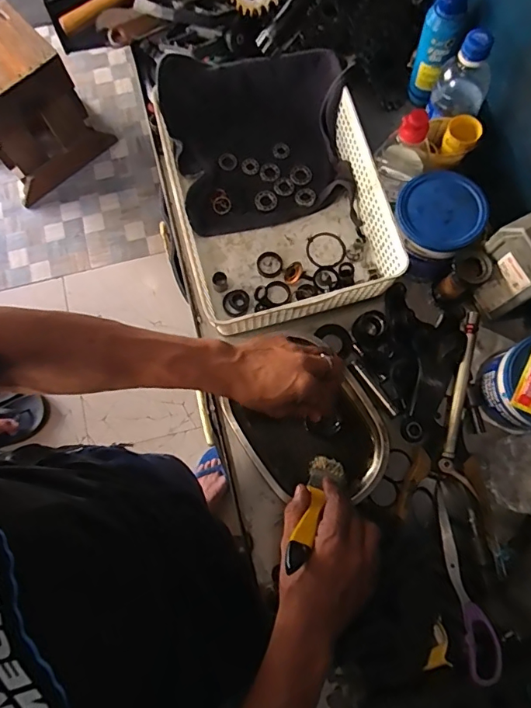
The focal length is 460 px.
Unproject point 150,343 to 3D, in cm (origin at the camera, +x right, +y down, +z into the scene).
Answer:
(-11.3, -1.0, 45.4)

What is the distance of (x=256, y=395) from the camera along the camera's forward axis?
476 millimetres

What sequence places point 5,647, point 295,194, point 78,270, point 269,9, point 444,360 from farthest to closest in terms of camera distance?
point 78,270
point 295,194
point 444,360
point 269,9
point 5,647

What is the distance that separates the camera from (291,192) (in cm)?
63.9

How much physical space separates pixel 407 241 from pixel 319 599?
0.398 meters

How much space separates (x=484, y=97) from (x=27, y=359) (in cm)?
59.1

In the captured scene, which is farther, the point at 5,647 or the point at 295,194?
the point at 295,194

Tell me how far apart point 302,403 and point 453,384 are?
0.666ft

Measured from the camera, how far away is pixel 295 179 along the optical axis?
644mm

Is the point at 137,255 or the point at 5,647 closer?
the point at 5,647

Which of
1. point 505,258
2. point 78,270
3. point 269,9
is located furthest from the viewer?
point 78,270

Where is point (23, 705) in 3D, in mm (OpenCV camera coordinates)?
(-117, 170, 223)

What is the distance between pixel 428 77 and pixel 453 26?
77mm

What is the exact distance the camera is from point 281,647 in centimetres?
41.6

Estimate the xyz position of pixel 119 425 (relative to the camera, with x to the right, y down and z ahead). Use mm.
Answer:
(-445, 217, 1413)

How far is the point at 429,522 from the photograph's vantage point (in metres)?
0.538

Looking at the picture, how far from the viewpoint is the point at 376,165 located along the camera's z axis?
1.871 ft

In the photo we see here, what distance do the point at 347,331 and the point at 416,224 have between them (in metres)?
0.154

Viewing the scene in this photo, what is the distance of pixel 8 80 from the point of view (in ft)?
4.016

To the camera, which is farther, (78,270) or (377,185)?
(78,270)

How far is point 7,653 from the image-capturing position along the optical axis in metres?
0.237

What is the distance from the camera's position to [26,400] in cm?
141.5

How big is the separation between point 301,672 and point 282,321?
371mm
